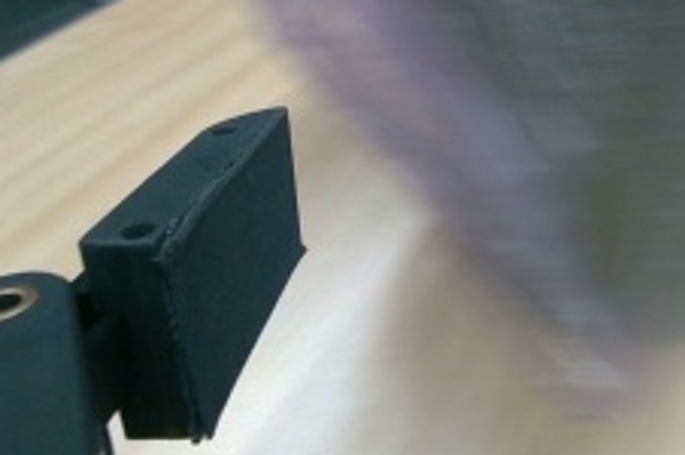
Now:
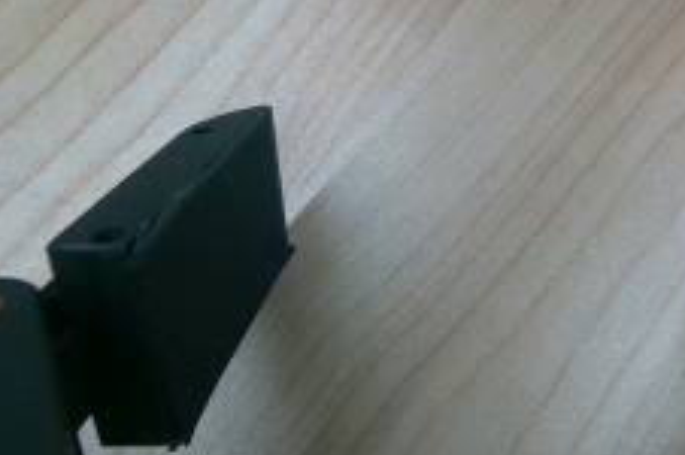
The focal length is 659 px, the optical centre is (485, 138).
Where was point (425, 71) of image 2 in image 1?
out of view
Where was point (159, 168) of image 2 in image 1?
on the gripper
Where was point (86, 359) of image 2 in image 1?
on the gripper
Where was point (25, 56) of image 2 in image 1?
out of view
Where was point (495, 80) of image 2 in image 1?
out of view
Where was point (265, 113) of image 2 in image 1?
on the gripper
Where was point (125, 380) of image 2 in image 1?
on the gripper
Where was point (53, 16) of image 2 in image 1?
out of view
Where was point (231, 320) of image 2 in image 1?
on the gripper
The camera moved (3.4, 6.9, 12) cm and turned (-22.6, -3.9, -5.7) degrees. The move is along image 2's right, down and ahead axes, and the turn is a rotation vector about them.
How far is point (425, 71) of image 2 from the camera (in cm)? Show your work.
Match in image 1: out of view, so can't triangulate
Estimated depth ≈ 11.5 cm
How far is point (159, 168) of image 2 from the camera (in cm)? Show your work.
Match in image 1: it moves with the camera, so can't triangulate
Estimated depth ≈ 7.3 cm
